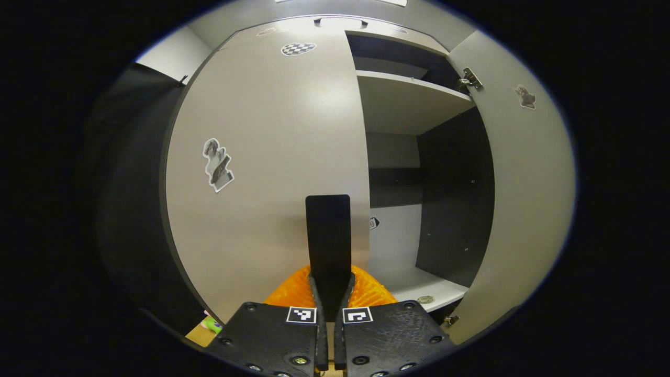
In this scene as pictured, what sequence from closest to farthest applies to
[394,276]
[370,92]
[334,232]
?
1. [334,232]
2. [370,92]
3. [394,276]

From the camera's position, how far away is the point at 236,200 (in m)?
0.150

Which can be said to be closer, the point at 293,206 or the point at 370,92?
the point at 293,206

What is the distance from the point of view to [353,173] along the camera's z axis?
0.160 meters

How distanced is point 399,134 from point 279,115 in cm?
39.4

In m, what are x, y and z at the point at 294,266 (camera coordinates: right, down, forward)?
(-0.040, 0.089, 0.156)

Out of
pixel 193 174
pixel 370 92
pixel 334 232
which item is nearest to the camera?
pixel 334 232

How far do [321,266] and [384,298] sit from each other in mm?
51

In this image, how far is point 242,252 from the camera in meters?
0.151

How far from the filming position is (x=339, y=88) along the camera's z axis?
15.9 cm

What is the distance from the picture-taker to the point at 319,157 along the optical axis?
6.20 inches

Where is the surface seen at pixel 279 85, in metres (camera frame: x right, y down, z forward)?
(-0.063, -0.142, 0.153)

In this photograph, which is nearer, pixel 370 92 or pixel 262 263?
pixel 262 263

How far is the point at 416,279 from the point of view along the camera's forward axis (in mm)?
363

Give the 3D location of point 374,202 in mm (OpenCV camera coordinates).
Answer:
(116, 36, 458)

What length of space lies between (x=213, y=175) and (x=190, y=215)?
6.6cm

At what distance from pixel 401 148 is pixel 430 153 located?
3.67 inches

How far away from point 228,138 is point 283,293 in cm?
17.3

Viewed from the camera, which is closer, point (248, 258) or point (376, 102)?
point (248, 258)

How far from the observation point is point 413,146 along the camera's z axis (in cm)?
45.5

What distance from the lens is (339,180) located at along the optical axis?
0.522ft

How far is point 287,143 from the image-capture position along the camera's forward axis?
154mm

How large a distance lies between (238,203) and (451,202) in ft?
1.333
